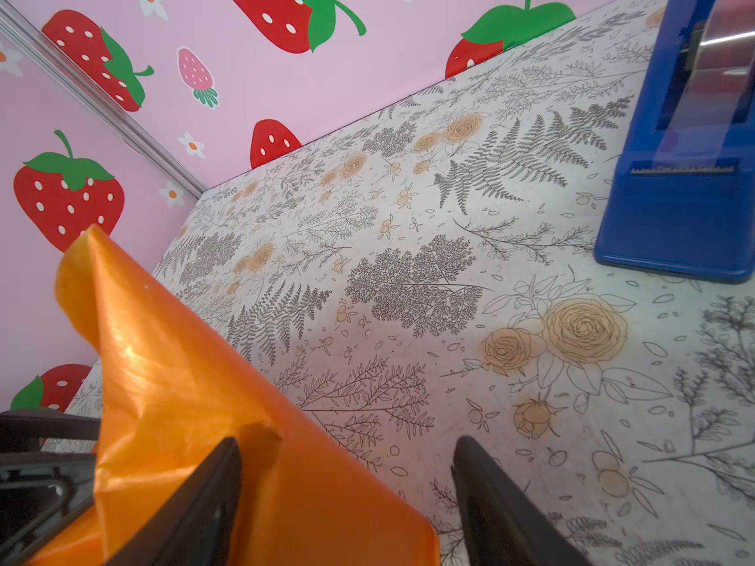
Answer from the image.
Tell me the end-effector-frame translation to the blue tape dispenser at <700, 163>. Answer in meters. Shift 0.147m to the right, 0.067m up and 0.073m forward.
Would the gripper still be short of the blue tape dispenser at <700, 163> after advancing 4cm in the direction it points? yes
